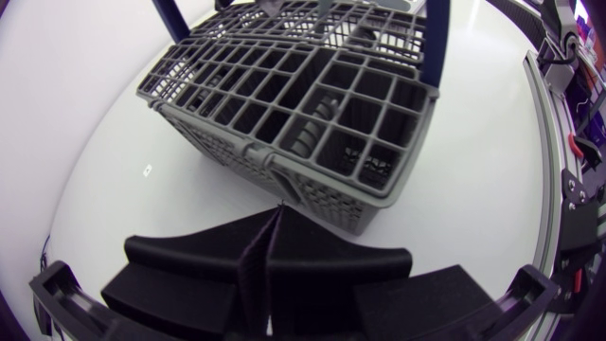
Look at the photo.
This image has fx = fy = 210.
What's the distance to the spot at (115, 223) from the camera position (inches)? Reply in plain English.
The spot at (115, 223) sits about 9.4 inches away.
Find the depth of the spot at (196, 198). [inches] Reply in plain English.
Maybe 8.9 inches.
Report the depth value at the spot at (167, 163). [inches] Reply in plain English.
10.4 inches, roughly.
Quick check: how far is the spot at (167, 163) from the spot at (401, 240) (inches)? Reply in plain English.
~11.7 inches
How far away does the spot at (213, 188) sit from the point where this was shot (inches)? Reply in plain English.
That's 8.9 inches.
